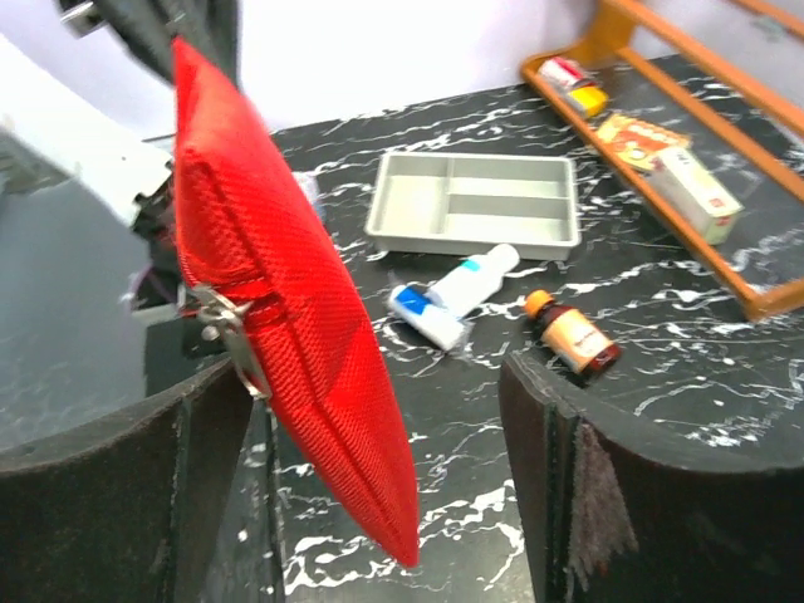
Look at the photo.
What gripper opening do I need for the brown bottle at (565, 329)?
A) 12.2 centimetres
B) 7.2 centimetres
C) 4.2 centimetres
C) 4.2 centimetres

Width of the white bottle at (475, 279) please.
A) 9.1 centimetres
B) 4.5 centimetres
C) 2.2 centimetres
B) 4.5 centimetres

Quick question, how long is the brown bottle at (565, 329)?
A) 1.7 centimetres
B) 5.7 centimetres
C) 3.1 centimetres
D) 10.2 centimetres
D) 10.2 centimetres

